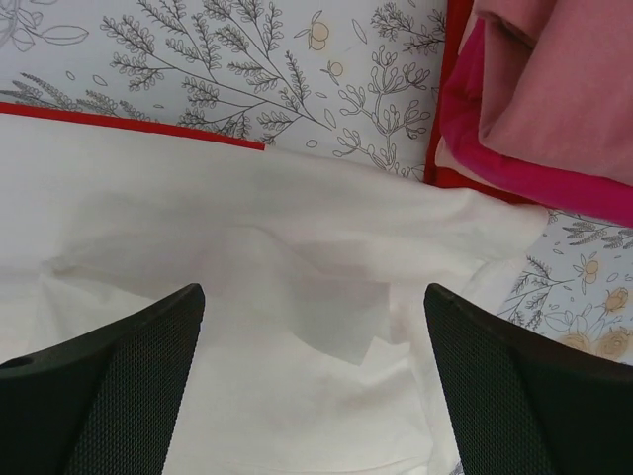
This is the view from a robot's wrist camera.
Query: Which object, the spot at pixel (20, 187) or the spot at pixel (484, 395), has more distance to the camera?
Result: the spot at pixel (20, 187)
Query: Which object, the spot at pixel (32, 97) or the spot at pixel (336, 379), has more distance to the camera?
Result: the spot at pixel (336, 379)
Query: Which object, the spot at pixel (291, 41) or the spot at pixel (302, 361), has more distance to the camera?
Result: the spot at pixel (302, 361)
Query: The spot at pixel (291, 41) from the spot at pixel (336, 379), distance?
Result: 20.7 centimetres
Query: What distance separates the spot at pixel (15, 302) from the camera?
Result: 21.0 centimetres
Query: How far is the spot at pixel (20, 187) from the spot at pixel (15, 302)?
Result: 6.4 centimetres
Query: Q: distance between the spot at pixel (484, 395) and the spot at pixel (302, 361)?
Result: 16.9 centimetres
